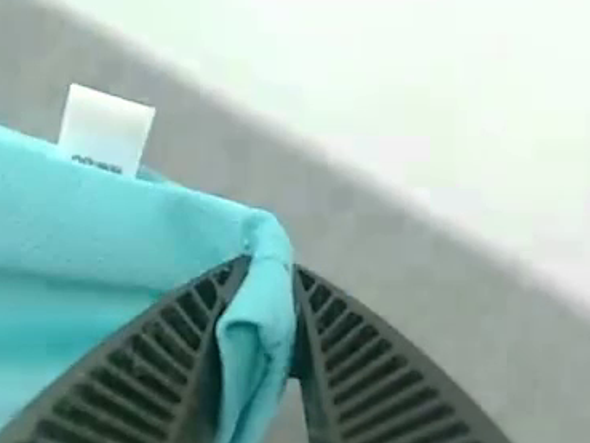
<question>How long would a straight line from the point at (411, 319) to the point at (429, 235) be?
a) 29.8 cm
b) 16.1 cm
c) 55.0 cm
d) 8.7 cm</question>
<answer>d</answer>
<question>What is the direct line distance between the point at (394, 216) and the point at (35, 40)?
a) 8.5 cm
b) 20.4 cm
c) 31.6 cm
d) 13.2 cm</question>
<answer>c</answer>
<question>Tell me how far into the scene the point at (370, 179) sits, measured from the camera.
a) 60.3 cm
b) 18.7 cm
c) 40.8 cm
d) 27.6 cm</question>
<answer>a</answer>
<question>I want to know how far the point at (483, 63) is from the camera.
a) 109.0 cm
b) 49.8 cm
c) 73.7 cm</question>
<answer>b</answer>
